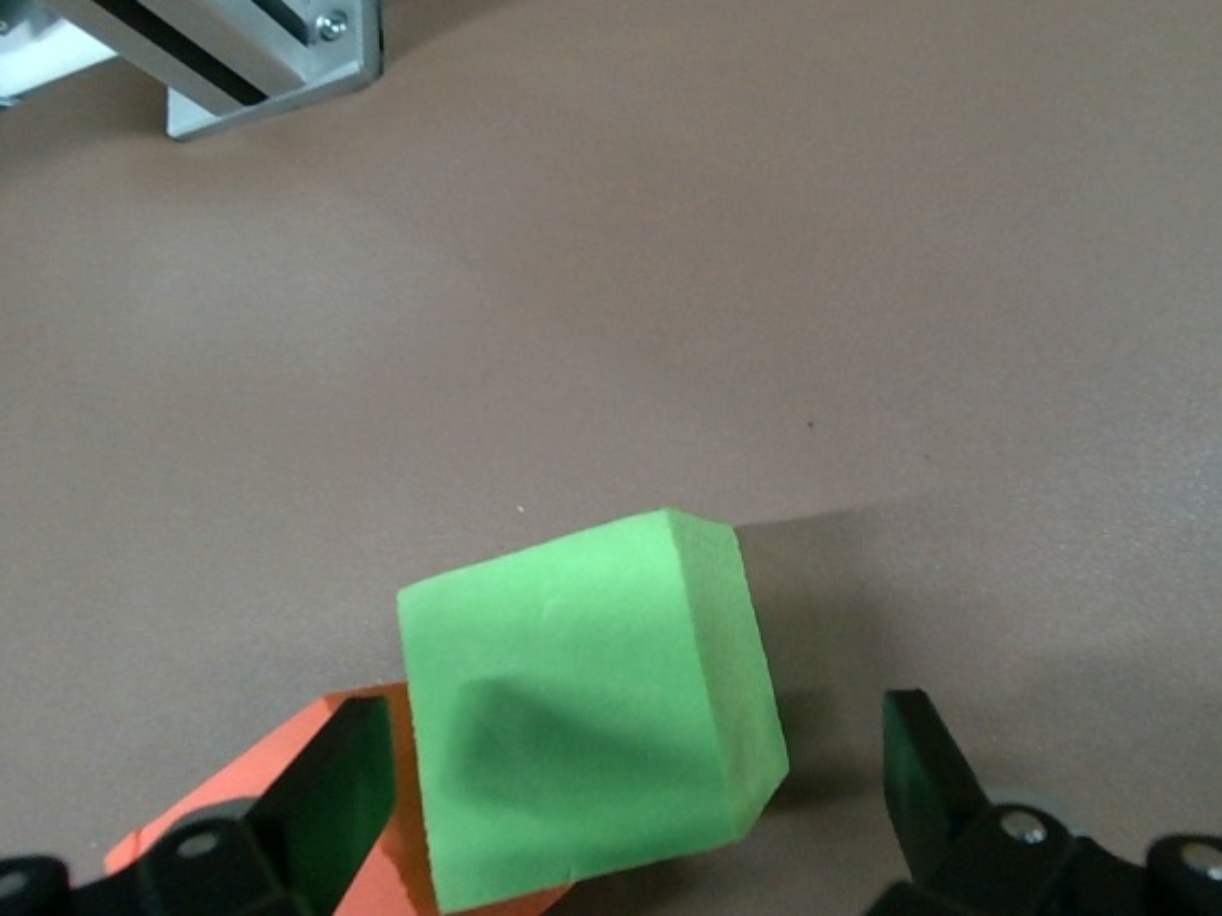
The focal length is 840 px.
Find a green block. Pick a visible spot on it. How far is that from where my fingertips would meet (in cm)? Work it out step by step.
Where the fingertips would meet: at (640, 705), depth: about 16.4 cm
Green block: at (595, 720), depth: about 15.0 cm
Ahead = object depth - fingertip depth = 15.0 - 16.4 = -1.4 cm
Right of the fingertips: about -0.7 cm
Down from the fingertips: about -0.2 cm
Total distance = sqrt(ahead^2 + right^2 + down^2) = sqrt((-1.4)^2 + (-0.7)^2 + (-0.2)^2) = 1.6 cm
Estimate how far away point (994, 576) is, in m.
0.19
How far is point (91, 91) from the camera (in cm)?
31.2
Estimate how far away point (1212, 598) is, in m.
0.18
